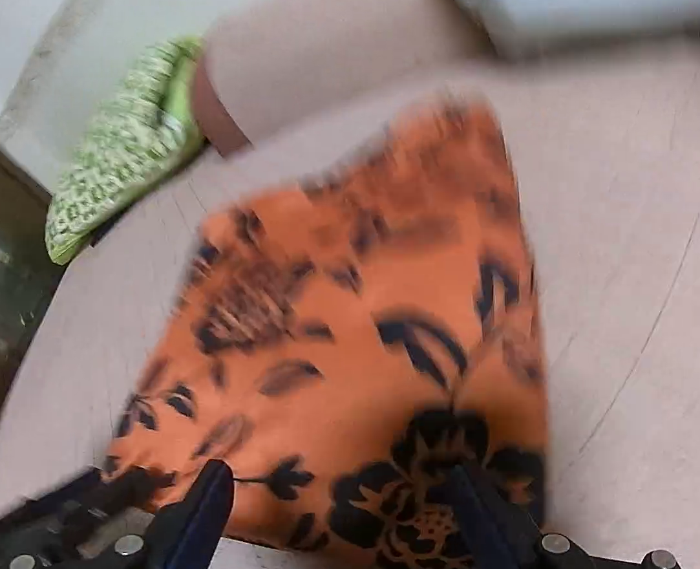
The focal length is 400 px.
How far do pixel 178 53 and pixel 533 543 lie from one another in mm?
968

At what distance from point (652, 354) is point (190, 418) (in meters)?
0.236

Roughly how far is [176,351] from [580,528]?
9.21 inches

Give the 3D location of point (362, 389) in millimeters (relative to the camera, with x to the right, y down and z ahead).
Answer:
(5, 38, 141)

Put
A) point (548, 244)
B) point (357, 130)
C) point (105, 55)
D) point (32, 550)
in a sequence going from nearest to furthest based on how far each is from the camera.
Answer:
point (32, 550), point (548, 244), point (357, 130), point (105, 55)

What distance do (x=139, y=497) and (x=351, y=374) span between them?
13.2 cm

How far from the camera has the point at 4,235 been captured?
3.344 feet

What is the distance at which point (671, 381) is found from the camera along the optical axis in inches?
5.35

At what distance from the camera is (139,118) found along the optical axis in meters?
0.609

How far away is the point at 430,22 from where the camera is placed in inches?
17.56

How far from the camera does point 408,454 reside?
0.122m

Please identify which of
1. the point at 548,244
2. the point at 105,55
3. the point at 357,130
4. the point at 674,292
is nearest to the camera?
the point at 674,292

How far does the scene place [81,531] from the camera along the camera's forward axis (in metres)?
0.126

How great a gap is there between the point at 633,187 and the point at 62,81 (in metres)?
1.349

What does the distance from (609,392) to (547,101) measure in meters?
0.327

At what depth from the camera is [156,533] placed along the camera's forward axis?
0.224 ft

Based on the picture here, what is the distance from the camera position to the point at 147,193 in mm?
727

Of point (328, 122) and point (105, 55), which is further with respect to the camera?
point (105, 55)

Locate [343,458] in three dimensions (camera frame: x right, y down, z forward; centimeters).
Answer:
(-0.2, 6.0, 12.9)

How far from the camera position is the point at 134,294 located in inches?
18.27

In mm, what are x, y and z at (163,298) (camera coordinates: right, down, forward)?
(-209, 10, 412)

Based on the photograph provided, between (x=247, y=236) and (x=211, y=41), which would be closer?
(x=247, y=236)

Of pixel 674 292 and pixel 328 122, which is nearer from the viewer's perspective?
pixel 674 292
